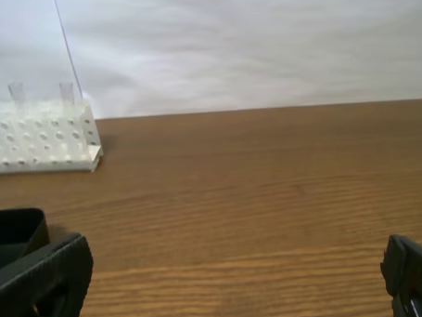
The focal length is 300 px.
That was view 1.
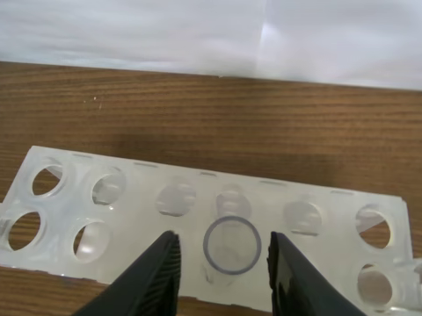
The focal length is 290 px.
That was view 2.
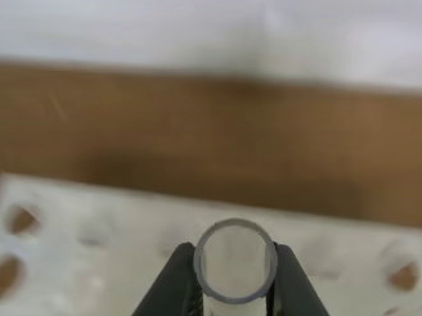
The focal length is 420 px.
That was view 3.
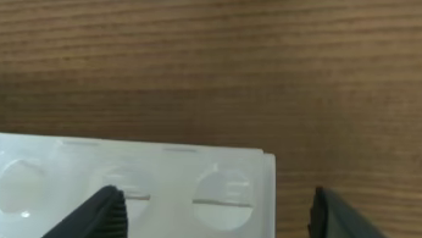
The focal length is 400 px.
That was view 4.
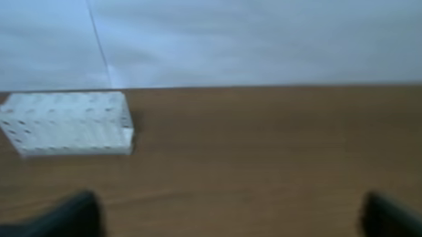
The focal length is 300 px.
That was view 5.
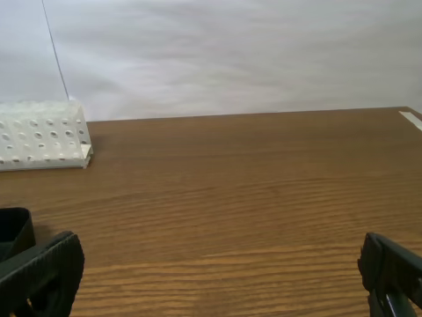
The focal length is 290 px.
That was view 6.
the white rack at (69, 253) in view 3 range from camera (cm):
16.9
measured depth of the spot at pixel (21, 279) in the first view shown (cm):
7.6
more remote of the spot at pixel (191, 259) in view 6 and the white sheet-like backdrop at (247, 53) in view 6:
white sheet-like backdrop at (247, 53) in view 6
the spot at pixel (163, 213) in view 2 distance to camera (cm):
12.9
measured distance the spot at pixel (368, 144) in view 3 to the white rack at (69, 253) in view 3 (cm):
21.2
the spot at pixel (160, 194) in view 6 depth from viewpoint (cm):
40.8
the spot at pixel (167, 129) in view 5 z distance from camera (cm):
55.6
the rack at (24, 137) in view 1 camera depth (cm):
44.4
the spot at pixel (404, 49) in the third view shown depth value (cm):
27.4
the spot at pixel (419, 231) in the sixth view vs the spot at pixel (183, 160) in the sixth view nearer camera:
spot at pixel (419, 231) in the sixth view
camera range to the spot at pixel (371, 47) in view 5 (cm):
58.3
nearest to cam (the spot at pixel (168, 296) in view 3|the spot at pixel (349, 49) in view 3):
spot at pixel (168, 296) in view 3
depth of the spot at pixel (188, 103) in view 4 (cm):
23.2
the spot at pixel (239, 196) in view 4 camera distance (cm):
12.3
